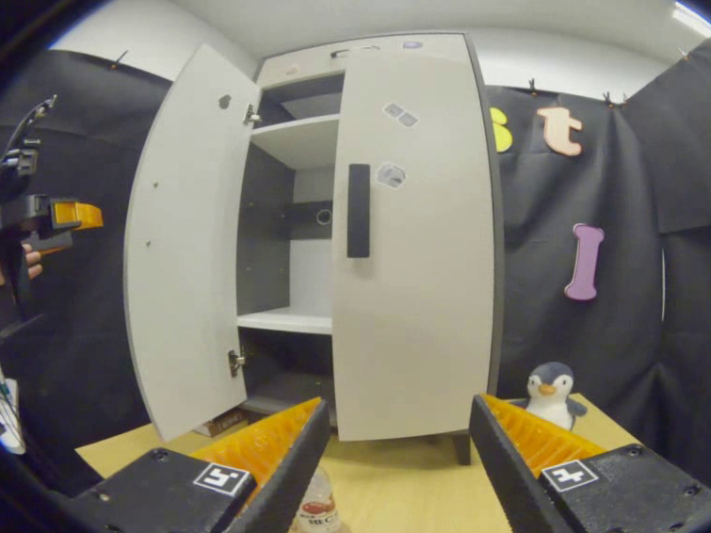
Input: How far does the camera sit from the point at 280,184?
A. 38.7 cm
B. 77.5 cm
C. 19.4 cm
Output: B
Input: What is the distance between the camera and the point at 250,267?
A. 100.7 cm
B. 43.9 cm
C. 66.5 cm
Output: C
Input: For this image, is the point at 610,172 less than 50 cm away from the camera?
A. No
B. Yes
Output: A
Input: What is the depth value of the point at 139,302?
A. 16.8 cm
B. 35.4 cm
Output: B
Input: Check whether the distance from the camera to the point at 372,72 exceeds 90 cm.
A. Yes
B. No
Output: B
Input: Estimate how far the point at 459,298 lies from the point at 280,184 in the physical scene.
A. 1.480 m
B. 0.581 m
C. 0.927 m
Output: B
